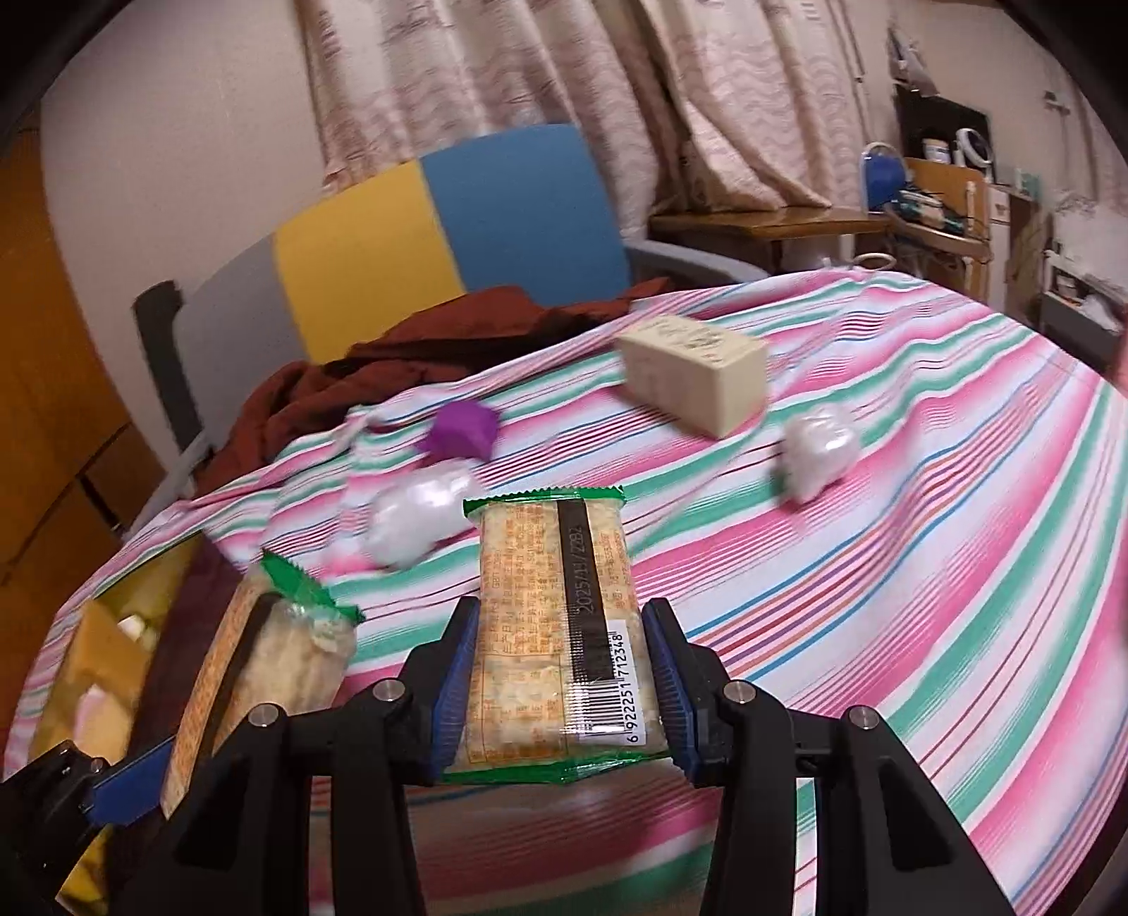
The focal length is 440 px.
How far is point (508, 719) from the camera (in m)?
0.09
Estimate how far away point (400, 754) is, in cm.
6.4
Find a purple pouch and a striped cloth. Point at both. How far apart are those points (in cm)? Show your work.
Purple pouch: at (464, 430), depth: about 28.8 cm
Striped cloth: at (879, 602), depth: about 13.7 cm
Difference in the image plane: about 21.3 cm
Depth difference = 28.8 - 13.7 = 15.1 cm
Straight-line distance = sqrt(difference in the image plane^2 + depth difference^2) = sqrt(21.3^2 + 15.1^2) = 26.1 cm
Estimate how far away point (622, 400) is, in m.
0.31
